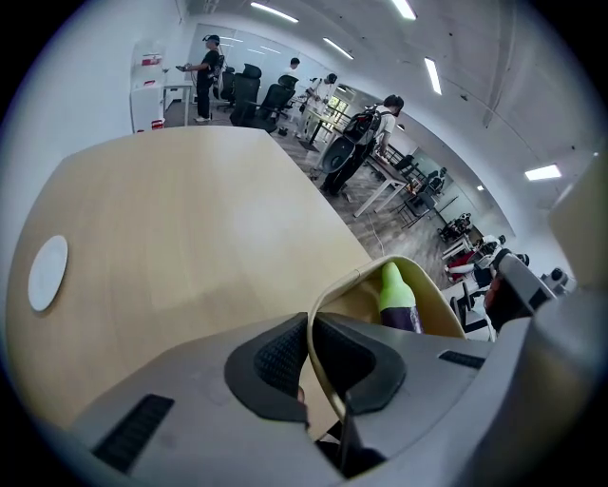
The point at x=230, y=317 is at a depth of 0.183 meters.
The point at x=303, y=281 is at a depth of 0.266 meters.
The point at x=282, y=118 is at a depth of 3.522 meters.
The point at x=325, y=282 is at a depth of 0.285 meters.
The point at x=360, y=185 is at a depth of 2.759 meters.
